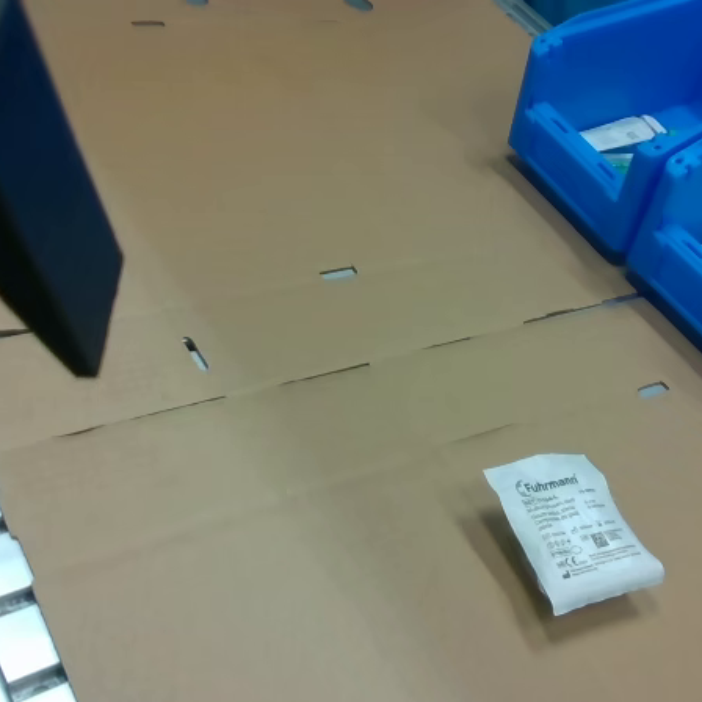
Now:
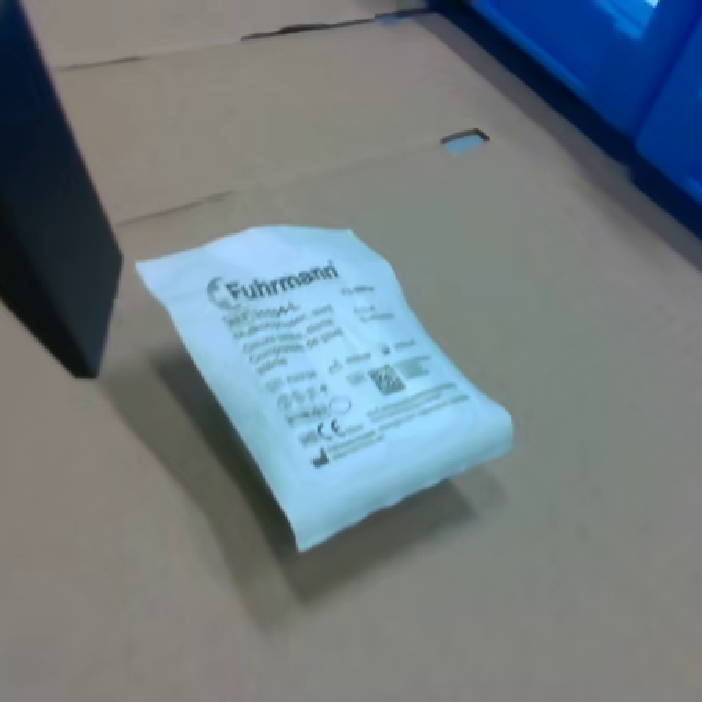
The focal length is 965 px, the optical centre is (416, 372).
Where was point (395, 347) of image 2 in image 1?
[604, 522]
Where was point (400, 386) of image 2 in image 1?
[606, 543]
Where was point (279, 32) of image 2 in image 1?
[545, 316]
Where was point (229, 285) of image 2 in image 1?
[525, 484]
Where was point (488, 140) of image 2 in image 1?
[668, 389]
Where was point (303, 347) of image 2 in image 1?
[559, 518]
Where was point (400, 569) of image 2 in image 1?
[598, 637]
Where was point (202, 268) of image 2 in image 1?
[513, 475]
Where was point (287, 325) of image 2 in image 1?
[552, 506]
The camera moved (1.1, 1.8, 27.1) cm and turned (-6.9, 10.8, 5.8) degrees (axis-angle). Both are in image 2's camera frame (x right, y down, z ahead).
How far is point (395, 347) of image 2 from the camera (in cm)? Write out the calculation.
Match in image 1: (604, 522)
Lens distortion: small
Without the rotation = (604, 522) rotated by (6.9, -10.8, -5.8) degrees = (427, 393)
Shift in y = 393 - 347 = 46 px
Pixels from centre = 393 - 372 = 21 px
Depth = (focal length × move down - pixels from centre × move ahead) / shift = (965 × 1.8 - 21 × 27.1) / 46 = (1737 - 569.1) / 46 = 1167.9 / 46 = 25.4 cm
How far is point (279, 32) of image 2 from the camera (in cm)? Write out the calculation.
Match in image 1: (545, 316)
Lens distortion: small
Without the rotation = (545, 316) rotated by (6.9, -10.8, -5.8) degrees = (351, 195)
Shift in y = 195 - 32 = 163 px
Pixels from centre = 195 - 372 = -177 px
Depth = (focal length × move down - pixels from centre × move ahead) / shift = (965 × 1.8 - (-177) × 27.1) / 163 = (1737 - (-4796.7)) / 163 = 6533.7 / 163 = 40.1 cm
